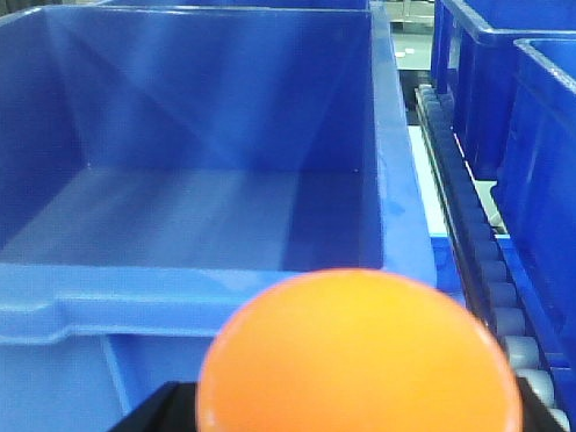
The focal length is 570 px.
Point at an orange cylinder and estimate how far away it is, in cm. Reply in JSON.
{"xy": [359, 394], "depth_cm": 7.6}
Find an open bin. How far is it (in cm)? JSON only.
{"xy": [187, 175], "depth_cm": 60.2}
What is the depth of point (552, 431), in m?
0.090
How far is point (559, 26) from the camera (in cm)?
97.4
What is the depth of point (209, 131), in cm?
59.5
